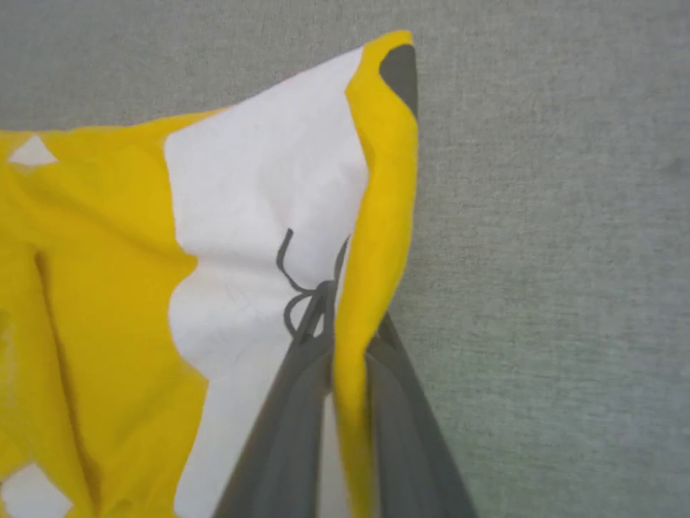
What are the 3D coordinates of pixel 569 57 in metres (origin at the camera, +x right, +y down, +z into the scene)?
(0.075, -0.067, 0.119)

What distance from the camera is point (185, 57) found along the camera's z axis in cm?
15.2

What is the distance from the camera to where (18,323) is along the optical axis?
0.139 m

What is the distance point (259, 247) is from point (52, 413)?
0.358ft

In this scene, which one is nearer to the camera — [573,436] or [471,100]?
[573,436]

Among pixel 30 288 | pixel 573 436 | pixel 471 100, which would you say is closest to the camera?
pixel 573 436

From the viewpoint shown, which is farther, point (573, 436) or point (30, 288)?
point (30, 288)

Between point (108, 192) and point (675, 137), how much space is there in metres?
0.200

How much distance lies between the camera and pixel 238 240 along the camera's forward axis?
0.394 feet

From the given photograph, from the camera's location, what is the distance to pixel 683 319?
0.101 metres

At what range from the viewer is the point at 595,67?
11.7 centimetres

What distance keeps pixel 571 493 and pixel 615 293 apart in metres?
0.058

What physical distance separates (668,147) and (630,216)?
25 mm

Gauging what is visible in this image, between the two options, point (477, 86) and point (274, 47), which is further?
point (274, 47)

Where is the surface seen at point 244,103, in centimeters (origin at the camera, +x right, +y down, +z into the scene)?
(-3.8, -5.9, 13.2)

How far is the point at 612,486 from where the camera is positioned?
9.8cm

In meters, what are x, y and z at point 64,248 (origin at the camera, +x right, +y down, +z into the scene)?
(-0.121, -0.004, 0.146)

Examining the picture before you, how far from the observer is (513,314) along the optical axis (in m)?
0.109

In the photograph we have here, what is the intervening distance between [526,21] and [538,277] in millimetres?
91

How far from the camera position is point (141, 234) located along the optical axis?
134 mm

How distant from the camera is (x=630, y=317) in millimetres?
103

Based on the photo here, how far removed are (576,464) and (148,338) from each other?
5.76 inches

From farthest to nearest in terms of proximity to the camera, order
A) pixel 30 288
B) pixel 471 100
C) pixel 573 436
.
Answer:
pixel 30 288
pixel 471 100
pixel 573 436
